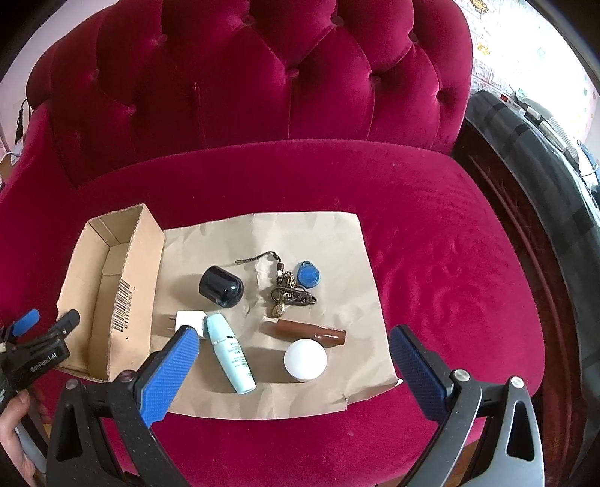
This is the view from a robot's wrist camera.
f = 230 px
camera range to the point at x=322, y=239 - 11.4 inches
the point at x=263, y=216 z-depth - 11.2 inches
camera-nearest of the point at x=189, y=423 and the point at x=450, y=427 - the point at x=450, y=427
depth to the point at x=453, y=353 - 8.8 inches
nearer of the point at x=428, y=196 and the point at x=285, y=405 - the point at x=285, y=405
